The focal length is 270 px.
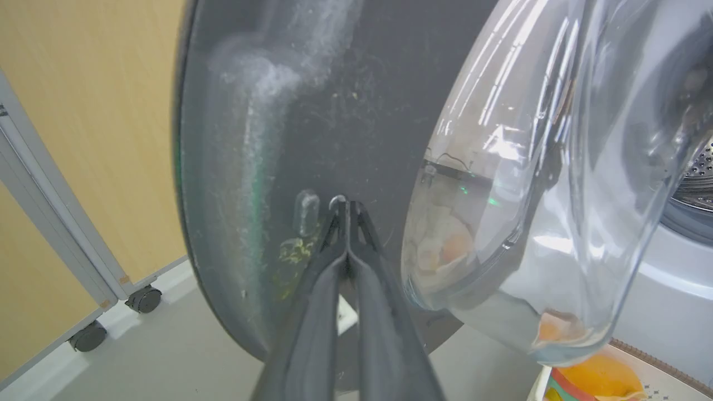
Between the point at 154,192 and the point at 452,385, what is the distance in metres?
0.81

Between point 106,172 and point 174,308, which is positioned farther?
point 174,308

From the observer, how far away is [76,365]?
0.64 metres

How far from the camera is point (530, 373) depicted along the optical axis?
512 mm

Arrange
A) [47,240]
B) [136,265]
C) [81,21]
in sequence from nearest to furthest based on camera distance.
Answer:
[81,21] → [47,240] → [136,265]

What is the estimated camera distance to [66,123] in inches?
20.06

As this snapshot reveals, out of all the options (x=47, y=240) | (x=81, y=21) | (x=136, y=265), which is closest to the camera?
(x=81, y=21)

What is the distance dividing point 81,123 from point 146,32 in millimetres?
230

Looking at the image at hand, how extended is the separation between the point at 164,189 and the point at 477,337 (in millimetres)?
837

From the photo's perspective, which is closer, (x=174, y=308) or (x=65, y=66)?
(x=65, y=66)

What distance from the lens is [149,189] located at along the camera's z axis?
2.212ft

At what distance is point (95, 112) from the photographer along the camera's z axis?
0.54 meters

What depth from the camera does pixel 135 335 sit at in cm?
71.6

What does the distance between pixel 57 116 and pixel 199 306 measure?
57.8 cm

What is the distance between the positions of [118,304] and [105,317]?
0.04 meters

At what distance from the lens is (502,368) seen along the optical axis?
525mm

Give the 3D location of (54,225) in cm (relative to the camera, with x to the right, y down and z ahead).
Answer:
(-64.8, 6.7, 56.1)

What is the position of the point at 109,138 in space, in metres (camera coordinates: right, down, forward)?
(-0.528, -0.121, 0.573)

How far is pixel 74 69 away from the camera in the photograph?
486 mm

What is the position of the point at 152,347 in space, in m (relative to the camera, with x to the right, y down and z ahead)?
(-0.519, 0.399, 0.686)

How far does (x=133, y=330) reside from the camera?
72.7cm

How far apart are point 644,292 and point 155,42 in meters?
1.04

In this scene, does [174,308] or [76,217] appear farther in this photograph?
[174,308]
